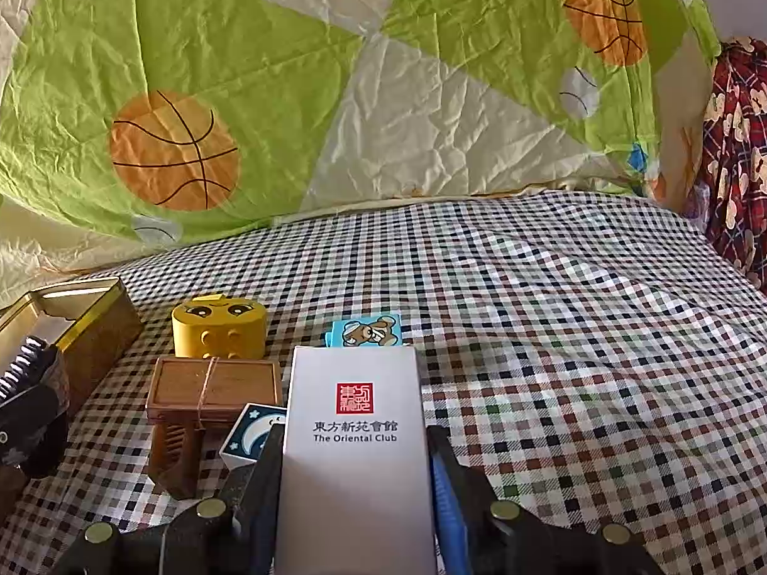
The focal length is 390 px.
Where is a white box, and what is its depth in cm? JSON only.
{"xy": [356, 467], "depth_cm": 9.9}
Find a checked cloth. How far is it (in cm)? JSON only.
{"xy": [570, 374], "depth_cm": 19.4}
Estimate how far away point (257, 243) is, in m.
0.425
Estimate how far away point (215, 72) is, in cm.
31.5
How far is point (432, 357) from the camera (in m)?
0.227
